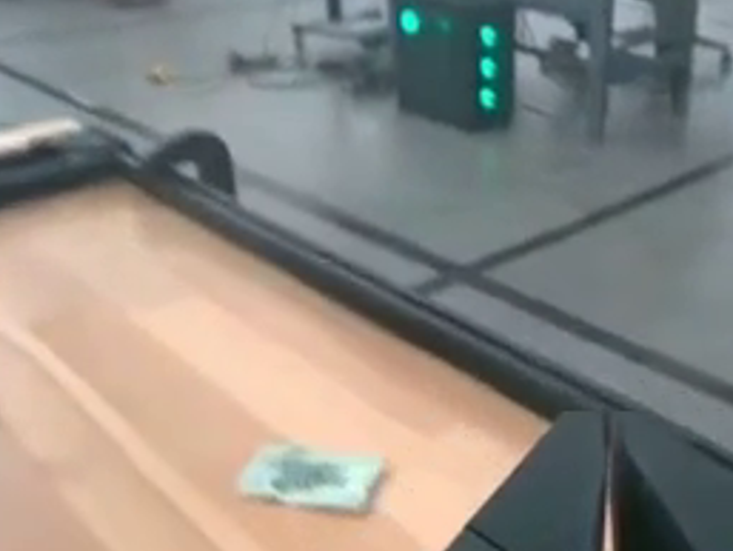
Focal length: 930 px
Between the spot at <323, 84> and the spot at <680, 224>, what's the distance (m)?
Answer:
2.30
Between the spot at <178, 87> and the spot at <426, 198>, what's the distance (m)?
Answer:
1.91
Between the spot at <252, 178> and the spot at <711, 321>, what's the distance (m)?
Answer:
1.84
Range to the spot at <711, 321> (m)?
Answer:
2.36
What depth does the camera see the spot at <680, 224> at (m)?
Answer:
2.95
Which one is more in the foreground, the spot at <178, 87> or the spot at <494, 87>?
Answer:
spot at <494, 87>
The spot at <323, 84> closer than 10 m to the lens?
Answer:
Yep
